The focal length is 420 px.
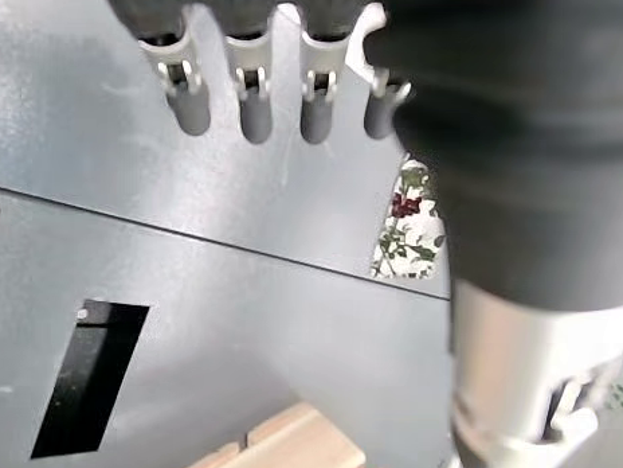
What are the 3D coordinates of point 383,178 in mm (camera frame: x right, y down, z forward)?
(66, -52, 398)

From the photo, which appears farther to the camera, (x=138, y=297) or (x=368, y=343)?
(x=368, y=343)

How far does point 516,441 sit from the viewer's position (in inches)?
3.08

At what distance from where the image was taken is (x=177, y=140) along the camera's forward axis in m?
0.258

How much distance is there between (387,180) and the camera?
40.2 centimetres

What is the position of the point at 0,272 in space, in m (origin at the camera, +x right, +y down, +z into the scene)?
(-0.159, 0.020, 0.211)

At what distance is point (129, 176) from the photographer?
0.795ft

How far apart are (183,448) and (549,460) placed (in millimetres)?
295

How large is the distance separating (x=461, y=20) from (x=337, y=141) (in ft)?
0.981

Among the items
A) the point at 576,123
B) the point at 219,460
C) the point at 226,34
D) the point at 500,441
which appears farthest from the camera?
the point at 219,460

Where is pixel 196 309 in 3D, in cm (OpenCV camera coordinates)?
(-8.2, 5.4, 29.4)

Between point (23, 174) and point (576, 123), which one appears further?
point (23, 174)

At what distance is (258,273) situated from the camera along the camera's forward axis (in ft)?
1.065

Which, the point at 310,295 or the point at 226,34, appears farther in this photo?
the point at 310,295

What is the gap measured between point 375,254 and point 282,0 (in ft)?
1.145

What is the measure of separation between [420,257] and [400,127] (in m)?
0.420

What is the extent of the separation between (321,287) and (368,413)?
199 mm

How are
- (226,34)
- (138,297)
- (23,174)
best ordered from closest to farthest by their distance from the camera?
(226,34) < (23,174) < (138,297)

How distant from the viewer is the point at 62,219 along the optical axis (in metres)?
0.225

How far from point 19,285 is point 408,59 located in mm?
235

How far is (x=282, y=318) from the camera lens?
35.2 cm

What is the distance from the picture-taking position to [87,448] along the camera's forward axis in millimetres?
260

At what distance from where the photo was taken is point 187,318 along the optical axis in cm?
29.0
